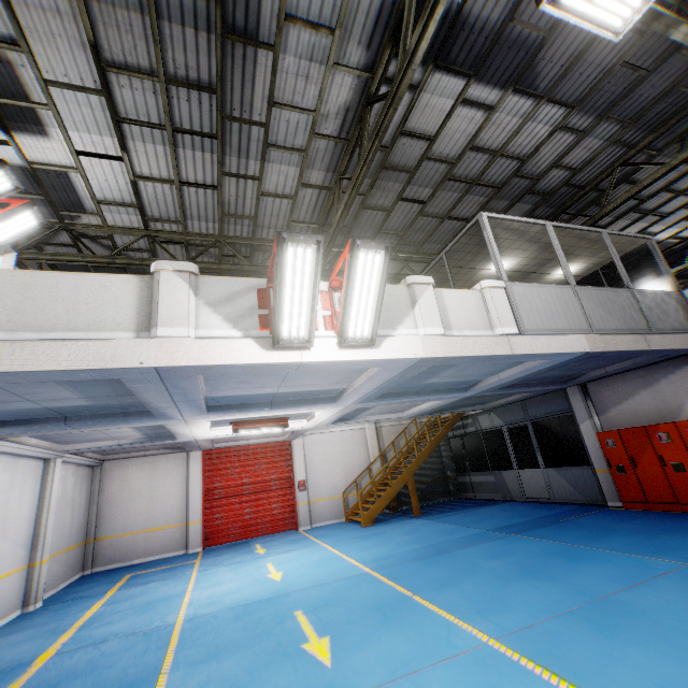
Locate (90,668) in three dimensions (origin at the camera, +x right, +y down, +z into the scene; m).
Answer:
(-3.77, 4.83, 5.12)

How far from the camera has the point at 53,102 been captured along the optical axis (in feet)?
20.3

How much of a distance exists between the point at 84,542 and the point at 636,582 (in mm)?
15831

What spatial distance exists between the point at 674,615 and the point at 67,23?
38.6ft

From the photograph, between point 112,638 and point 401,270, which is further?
point 401,270

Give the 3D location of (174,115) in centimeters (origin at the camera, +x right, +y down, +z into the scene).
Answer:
(-333, -450, 677)

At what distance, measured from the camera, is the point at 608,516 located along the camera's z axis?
9.49 metres

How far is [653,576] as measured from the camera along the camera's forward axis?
540 centimetres

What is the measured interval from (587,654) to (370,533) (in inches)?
352

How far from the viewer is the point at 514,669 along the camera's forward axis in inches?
145

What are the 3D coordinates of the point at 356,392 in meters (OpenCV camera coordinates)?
(0.28, 1.11, 7.77)

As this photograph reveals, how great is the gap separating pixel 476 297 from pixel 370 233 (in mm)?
5353

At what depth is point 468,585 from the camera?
6145 mm

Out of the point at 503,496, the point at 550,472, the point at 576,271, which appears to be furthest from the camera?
the point at 503,496

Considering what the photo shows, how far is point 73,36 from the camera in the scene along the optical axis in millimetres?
5414

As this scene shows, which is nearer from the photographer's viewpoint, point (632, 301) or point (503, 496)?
point (632, 301)

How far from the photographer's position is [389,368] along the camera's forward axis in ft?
20.1

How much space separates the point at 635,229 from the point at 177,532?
21200 mm

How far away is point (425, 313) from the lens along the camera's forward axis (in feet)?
19.9

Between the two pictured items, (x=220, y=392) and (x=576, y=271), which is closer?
(x=220, y=392)

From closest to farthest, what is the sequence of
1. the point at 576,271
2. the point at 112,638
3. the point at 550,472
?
1. the point at 112,638
2. the point at 576,271
3. the point at 550,472

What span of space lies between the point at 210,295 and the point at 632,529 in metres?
10.5

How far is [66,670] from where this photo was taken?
5.17 meters
